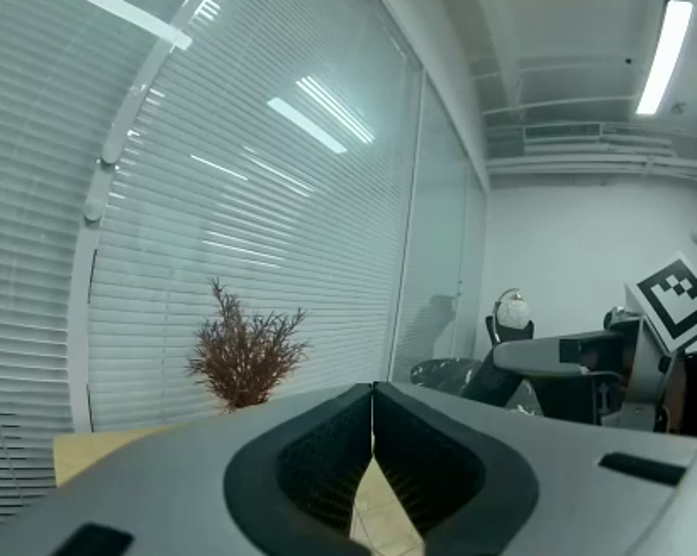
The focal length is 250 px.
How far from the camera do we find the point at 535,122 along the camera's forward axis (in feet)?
7.237

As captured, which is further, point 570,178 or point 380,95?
point 570,178

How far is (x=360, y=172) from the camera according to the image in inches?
34.46

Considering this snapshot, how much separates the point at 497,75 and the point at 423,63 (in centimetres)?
150.5

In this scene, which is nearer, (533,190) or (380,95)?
(380,95)

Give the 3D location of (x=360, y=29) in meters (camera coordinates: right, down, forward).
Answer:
(0.026, -1.008, 0.768)

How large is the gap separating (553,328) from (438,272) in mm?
1929

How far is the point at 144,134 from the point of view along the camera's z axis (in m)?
0.372

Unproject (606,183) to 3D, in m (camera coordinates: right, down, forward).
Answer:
(3.006, -1.049, 2.016)

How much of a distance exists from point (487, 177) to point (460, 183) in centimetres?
128.0

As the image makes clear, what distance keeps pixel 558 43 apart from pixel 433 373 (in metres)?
2.854

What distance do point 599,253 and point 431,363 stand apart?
2595 mm

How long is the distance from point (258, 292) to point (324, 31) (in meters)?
0.872

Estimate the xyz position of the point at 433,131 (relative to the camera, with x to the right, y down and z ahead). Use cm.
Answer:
(51.1, -89.8, 135.8)

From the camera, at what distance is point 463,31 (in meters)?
1.584

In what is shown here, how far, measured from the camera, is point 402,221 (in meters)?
1.151

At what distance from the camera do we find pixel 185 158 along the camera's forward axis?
445 millimetres

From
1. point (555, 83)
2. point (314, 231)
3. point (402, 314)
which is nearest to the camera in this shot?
point (314, 231)

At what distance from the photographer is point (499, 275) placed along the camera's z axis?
8.883 feet

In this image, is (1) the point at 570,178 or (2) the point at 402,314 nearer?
(2) the point at 402,314

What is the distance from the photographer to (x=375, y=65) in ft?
2.860

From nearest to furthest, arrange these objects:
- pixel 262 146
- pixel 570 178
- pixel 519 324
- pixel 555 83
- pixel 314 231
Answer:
pixel 262 146
pixel 314 231
pixel 519 324
pixel 555 83
pixel 570 178

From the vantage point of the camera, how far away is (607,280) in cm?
198.8
